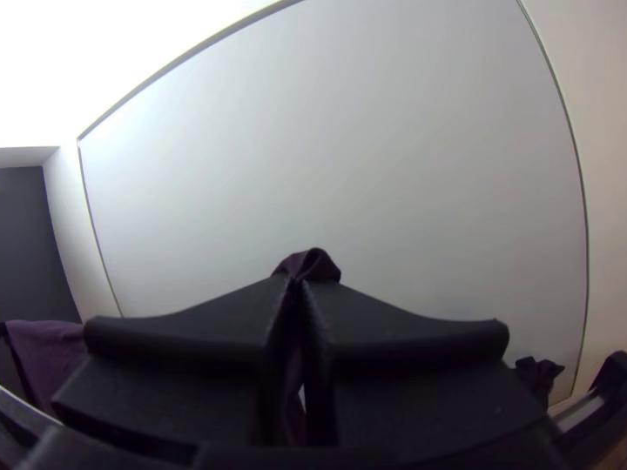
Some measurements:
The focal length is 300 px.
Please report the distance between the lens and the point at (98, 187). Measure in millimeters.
1063

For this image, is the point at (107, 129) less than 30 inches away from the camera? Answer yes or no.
no

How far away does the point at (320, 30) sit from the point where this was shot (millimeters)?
699

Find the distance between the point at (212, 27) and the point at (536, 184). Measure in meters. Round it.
1.08

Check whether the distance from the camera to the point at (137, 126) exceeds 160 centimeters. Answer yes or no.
no

